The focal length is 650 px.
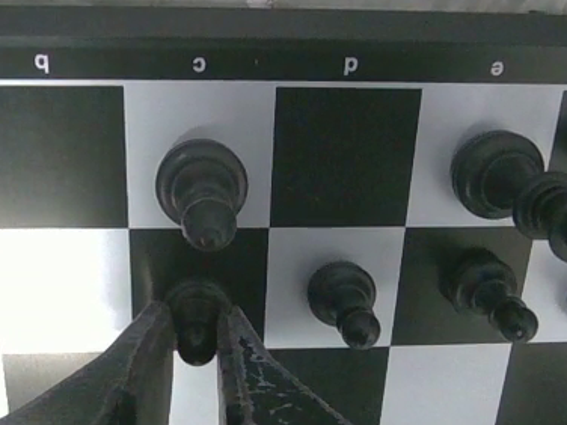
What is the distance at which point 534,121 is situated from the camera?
15.0 centimetres

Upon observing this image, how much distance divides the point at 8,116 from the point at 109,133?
21mm

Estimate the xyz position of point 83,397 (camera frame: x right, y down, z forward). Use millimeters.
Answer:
(-28, 25, 87)

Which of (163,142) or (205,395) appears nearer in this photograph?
(163,142)

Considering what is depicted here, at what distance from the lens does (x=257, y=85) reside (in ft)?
0.451

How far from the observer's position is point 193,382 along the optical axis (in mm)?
160

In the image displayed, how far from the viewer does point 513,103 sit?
14.8 centimetres

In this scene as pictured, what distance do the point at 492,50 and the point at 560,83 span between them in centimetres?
1.8

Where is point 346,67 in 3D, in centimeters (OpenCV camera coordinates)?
(1.3, -3.0, 13.9)

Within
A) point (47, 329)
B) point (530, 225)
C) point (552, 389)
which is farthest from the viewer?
point (552, 389)

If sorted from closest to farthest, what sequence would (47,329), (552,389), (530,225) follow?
(530,225) < (47,329) < (552,389)

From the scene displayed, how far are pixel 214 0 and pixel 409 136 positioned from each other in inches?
2.07

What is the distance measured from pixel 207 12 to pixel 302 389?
79 mm

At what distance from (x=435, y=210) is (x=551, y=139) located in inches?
1.16

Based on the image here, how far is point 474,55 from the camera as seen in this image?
143 mm

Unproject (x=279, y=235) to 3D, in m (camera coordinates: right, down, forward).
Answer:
(-0.001, 0.005, 0.150)

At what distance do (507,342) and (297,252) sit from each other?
6.1cm

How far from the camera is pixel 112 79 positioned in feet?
0.434

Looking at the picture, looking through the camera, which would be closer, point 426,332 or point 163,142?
point 163,142

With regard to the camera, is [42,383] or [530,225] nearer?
[530,225]

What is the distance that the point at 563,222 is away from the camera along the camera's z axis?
4.61 inches

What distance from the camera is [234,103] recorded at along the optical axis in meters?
0.138

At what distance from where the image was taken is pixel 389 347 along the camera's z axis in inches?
6.47
